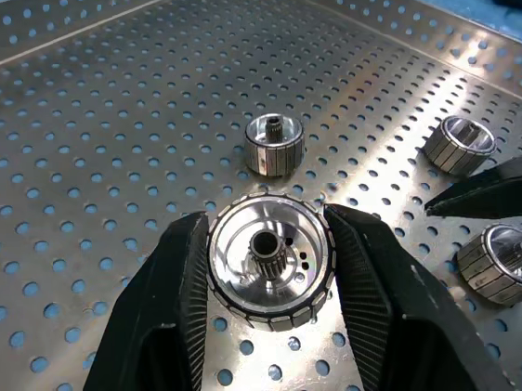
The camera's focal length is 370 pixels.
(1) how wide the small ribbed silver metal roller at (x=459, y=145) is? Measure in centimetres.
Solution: 4.0 cm.
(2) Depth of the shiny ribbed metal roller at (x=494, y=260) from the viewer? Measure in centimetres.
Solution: 17.7 cm.
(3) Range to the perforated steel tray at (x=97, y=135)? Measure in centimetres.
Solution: 23.2 cm.
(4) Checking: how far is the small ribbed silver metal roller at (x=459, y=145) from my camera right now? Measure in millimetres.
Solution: 231 mm.
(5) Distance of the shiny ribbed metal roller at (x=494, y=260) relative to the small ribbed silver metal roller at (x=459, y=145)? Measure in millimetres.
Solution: 83 mm.
